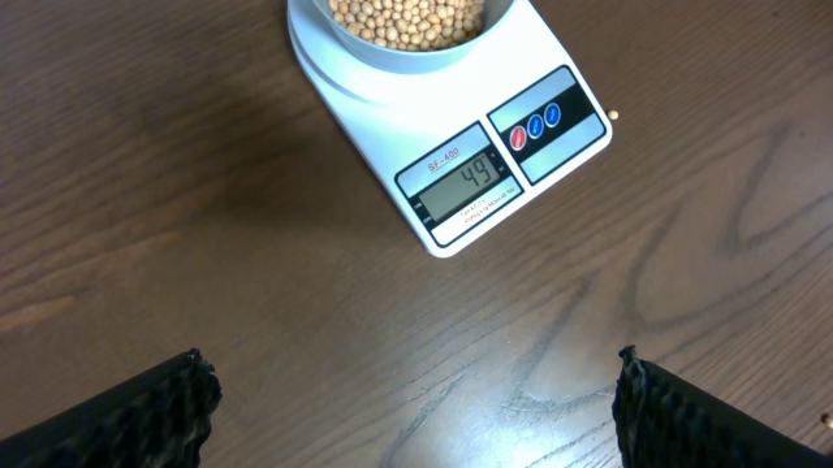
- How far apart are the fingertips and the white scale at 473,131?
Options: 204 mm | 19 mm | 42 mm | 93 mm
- 204 mm
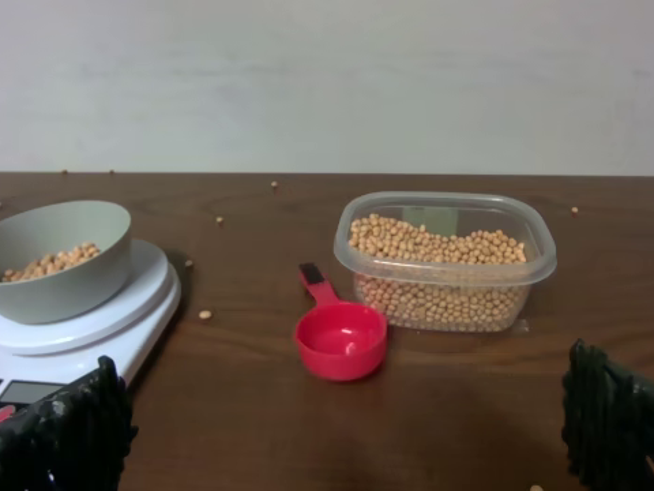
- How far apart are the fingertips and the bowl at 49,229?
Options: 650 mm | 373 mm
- 373 mm
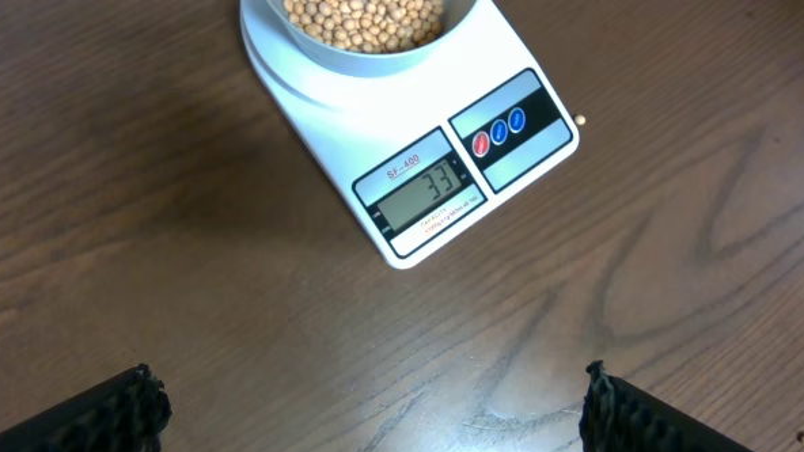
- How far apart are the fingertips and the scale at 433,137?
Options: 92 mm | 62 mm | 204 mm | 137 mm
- 204 mm
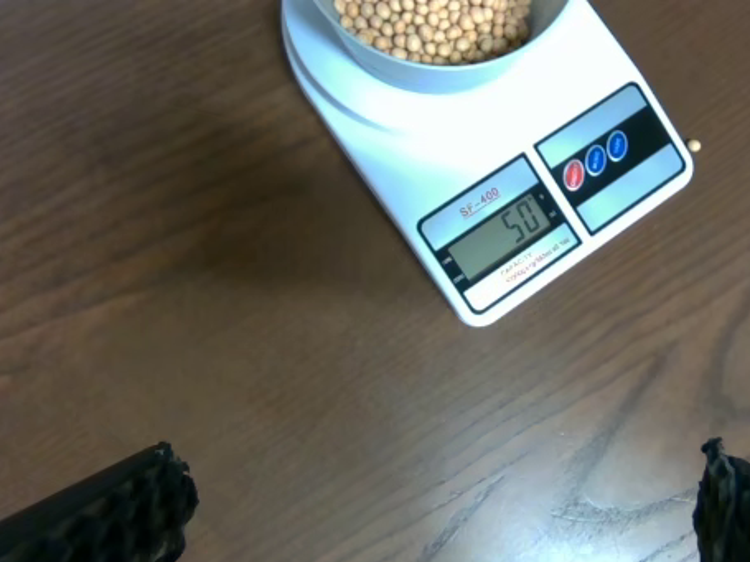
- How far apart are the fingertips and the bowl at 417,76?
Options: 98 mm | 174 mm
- 174 mm
